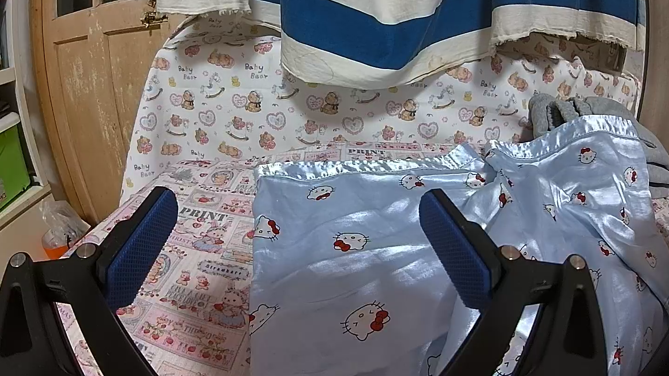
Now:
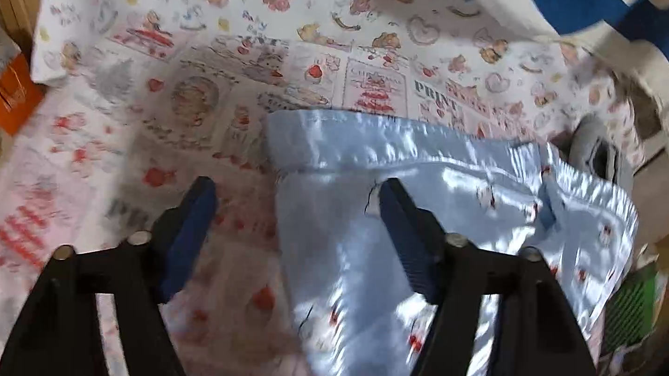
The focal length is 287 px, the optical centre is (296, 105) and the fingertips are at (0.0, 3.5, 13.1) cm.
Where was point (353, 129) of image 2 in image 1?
[299, 167]
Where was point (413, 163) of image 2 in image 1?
[336, 175]
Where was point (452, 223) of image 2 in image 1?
[376, 199]
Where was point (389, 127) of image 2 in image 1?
[321, 164]
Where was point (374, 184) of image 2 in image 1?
[313, 188]
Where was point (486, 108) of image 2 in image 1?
[417, 146]
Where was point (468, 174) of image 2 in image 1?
[388, 174]
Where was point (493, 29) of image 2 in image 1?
[395, 97]
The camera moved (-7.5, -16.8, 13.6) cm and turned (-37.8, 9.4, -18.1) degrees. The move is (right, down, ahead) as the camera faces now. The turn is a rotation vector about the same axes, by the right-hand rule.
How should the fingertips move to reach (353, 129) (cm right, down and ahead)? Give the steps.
Match in image 1: (299, 167)
Lens distortion: small
Without the rotation = (299, 167) rotated by (37.8, -9.4, 18.1) degrees = (260, -41)
Disparity in y = -41 - 129 = -170 px
Pixels from centre = -41 - 105 = -146 px
Depth = (focal length * move down - pixels from centre * move ahead) / disparity = (287 * (-16.8) - (-146) * 13.6) / (-170) = (-4821.6 - (-1985.6)) / (-170) = -2836 / (-170) = 16.7 cm
Right of the camera = (x - centre x) * depth / focal length = (353 - 296) * 16.7 / 287 = 3.3 cm
Down from the camera = (y - centre y) * depth / focal length = (129 - 105) * 16.7 / 287 = 1.4 cm
From the fingertips = (right, down, depth) - fingertips = (3.3, 1.4, 16.7) - (0.0, 3.5, 13.1) = (3.3, -2.1, 3.6) cm
If I closed now, would that point be between the fingertips? no
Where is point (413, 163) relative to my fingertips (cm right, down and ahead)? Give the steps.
Match in image 1: (336, 175)
Lens distortion: small
Without the rotation = (336, 175) rotated by (37.8, -9.4, 18.1) degrees = (296, -18)
Disparity in y = -18 - 163 = -181 px
Pixels from centre = -18 - 105 = -123 px
Depth = (focal length * move down - pixels from centre * move ahead) / disparity = (287 * (-16.8) - (-123) * 13.6) / (-181) = (-4821.6 - (-1672.8)) / (-181) = -3148.8 / (-181) = 17.4 cm
Right of the camera ~ 7.6 cm
Down from the camera ~ 3.8 cm
From the fingertips = (right, down, depth) - fingertips = (7.6, 3.8, 17.4) - (0.0, 3.5, 13.1) = (7.6, 0.3, 4.3) cm
If I closed now, would that point be between the fingertips? no
